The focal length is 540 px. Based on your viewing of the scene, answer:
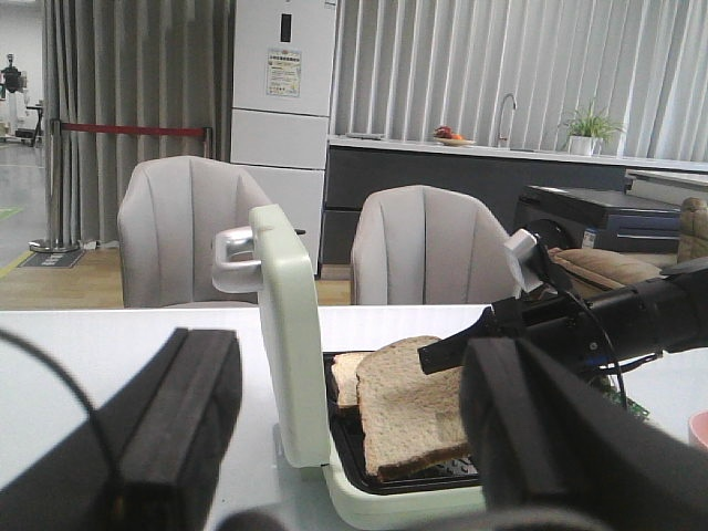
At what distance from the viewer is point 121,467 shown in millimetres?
76

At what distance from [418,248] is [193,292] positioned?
762mm

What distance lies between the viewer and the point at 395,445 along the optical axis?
44.9 centimetres

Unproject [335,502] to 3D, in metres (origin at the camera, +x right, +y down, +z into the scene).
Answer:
(-0.015, 0.207, 0.431)

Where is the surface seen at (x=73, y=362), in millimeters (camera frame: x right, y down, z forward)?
(-363, 157, 707)

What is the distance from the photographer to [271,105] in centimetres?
323.4

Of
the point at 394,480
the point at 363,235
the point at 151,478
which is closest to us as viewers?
the point at 151,478

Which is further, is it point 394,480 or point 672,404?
point 672,404

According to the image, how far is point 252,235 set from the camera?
1.659 feet

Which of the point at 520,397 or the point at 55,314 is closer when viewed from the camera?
the point at 520,397

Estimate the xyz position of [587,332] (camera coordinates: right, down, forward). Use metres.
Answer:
(0.174, 0.068, 0.408)

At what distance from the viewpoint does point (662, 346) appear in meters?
0.405

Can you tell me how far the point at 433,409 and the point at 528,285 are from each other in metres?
0.137

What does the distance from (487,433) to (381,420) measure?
1.302 ft

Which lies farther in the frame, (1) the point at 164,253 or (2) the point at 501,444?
(1) the point at 164,253

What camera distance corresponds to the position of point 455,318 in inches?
38.60

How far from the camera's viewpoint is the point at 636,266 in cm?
174.4

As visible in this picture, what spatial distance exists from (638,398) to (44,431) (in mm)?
721

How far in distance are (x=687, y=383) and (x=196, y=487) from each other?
2.922ft

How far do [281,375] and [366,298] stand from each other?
3.361 feet

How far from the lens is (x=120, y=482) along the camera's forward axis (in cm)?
7.4

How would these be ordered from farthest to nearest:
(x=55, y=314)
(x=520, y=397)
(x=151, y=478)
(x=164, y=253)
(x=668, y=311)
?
(x=164, y=253)
(x=55, y=314)
(x=668, y=311)
(x=520, y=397)
(x=151, y=478)

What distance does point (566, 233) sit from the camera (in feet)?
7.447
